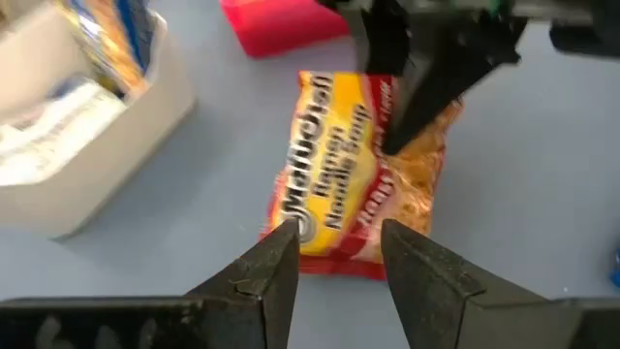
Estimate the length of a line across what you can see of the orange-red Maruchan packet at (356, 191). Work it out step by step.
Physical size ≈ 11.4 cm
Edges: (338, 272), (383, 76)
Size in the image = sqrt((383 - 338)^2 + (272 - 76)^2) = 201 px
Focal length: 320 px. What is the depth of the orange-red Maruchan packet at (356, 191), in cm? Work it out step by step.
Depth = focal length * physical size / size in the image = 320 * 11.4 / 201 = 18.1 cm
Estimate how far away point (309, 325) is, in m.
0.194
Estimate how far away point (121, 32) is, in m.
0.231
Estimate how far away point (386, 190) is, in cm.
17.4
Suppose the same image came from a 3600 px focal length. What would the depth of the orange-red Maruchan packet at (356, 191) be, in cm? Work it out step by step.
Depth = focal length * physical size / size in the image = 3600 * 11.4 / 201 = 204.2 cm
